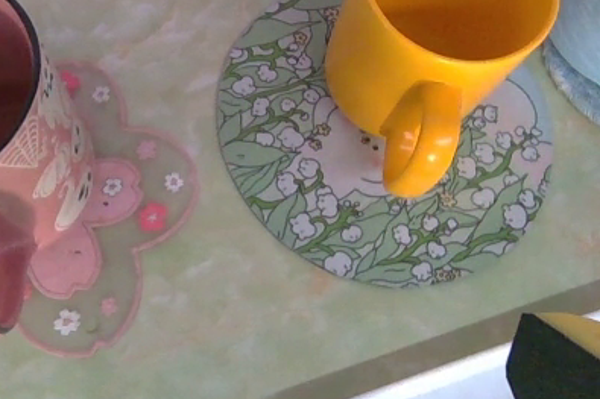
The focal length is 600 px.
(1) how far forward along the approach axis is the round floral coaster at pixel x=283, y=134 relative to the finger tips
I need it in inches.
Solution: Approximately 8.1 in.
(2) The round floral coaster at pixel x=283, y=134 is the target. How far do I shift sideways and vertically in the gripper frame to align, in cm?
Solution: You'd move 3.2 cm to the right and 9.1 cm down.
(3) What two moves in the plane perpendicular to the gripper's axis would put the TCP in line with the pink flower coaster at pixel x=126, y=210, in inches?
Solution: The in-plane displacement from the gripper axis to the pink flower coaster at pixel x=126, y=210 amounts to 1.9 in to the left and 4.6 in down.
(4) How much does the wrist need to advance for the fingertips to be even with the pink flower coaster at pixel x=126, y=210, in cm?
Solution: Around 17.3 cm forward.
